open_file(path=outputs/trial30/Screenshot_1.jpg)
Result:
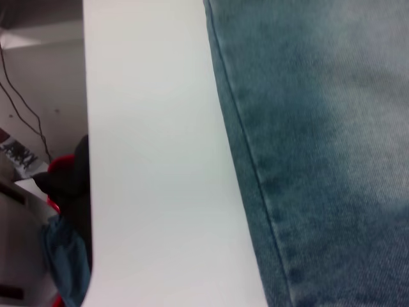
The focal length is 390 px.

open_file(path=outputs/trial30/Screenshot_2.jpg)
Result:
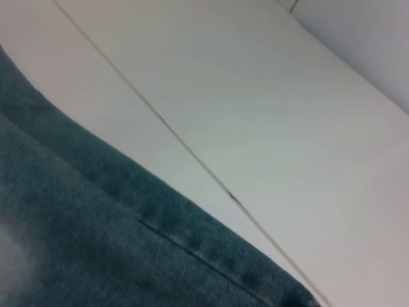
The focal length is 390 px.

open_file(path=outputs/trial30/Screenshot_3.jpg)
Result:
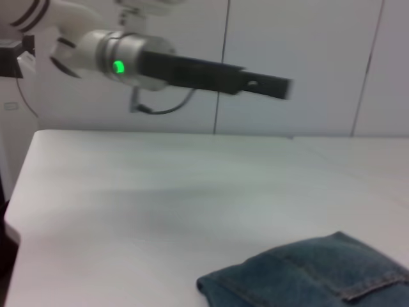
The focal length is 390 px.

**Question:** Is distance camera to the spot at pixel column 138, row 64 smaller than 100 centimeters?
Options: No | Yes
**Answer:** Yes

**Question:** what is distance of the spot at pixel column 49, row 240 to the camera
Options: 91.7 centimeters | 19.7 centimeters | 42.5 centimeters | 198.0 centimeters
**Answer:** 42.5 centimeters

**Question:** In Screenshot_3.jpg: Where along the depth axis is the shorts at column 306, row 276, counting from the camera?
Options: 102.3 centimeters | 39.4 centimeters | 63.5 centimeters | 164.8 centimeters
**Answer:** 39.4 centimeters

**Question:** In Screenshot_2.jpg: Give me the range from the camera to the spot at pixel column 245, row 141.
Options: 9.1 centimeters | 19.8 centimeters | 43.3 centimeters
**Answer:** 43.3 centimeters

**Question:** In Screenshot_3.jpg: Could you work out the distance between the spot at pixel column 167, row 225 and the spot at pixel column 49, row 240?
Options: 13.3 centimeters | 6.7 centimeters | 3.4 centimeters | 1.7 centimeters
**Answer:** 13.3 centimeters

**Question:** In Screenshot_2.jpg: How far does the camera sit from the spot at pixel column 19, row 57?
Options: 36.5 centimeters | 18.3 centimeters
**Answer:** 36.5 centimeters

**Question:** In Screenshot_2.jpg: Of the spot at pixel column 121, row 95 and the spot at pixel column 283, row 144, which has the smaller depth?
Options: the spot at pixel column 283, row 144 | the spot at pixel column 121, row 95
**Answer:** the spot at pixel column 121, row 95

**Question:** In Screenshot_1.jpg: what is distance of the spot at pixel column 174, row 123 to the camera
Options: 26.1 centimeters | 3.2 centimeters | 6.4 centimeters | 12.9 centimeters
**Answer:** 26.1 centimeters

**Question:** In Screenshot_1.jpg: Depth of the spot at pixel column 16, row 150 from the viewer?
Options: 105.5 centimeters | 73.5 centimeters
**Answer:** 105.5 centimeters

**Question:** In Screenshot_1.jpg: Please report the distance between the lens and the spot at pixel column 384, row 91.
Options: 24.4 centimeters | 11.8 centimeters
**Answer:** 24.4 centimeters

